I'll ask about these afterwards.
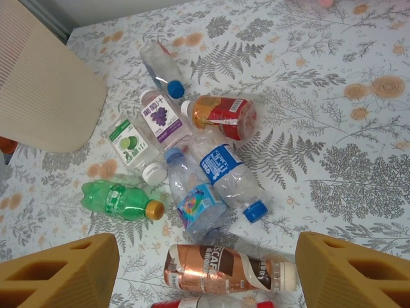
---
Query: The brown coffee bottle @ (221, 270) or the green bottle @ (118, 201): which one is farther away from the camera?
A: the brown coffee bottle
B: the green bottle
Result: B
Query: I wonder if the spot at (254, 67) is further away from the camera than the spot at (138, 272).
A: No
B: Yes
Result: B
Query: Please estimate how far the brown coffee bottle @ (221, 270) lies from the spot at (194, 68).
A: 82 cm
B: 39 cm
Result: B
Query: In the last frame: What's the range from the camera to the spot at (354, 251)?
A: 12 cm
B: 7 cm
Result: B
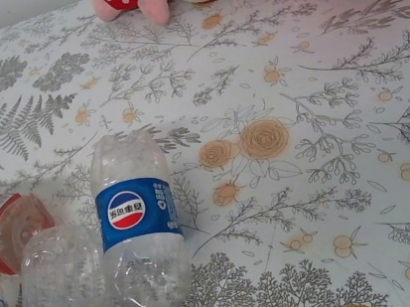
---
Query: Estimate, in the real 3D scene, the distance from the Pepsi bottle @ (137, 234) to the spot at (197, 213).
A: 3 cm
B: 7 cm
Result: B
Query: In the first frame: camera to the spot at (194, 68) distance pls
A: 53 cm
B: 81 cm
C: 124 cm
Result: A
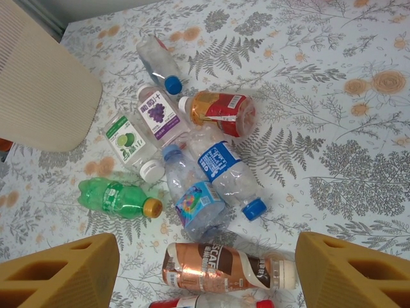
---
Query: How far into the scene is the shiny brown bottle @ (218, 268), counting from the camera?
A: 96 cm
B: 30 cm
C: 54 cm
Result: B
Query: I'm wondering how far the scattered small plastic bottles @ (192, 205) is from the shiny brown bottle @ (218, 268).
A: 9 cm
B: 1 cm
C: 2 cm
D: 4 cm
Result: A
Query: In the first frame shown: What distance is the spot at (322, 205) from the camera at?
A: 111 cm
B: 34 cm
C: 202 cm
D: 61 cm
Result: B
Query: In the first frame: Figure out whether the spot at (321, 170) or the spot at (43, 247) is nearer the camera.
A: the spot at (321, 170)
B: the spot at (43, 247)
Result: A
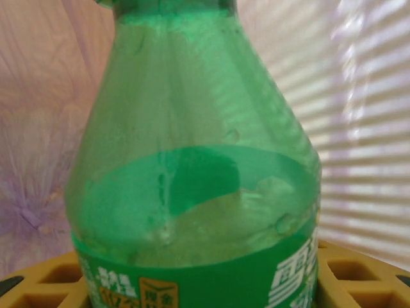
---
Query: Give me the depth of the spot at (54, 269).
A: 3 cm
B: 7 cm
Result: B
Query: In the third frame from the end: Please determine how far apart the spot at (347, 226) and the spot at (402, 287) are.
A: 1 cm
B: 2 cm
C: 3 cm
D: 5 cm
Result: D
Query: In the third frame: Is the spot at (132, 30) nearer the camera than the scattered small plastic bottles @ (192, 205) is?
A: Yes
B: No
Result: B
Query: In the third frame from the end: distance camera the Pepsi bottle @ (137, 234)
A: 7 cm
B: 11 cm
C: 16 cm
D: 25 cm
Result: D
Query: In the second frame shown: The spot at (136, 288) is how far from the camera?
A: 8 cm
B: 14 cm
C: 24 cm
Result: C
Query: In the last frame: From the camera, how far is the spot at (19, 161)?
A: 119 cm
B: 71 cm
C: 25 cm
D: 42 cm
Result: C
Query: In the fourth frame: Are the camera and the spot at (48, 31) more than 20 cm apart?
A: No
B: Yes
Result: B
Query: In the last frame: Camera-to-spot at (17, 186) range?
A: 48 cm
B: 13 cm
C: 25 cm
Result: C
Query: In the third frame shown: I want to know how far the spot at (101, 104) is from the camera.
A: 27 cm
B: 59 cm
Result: B
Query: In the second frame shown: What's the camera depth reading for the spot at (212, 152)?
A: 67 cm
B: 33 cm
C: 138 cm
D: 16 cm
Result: B
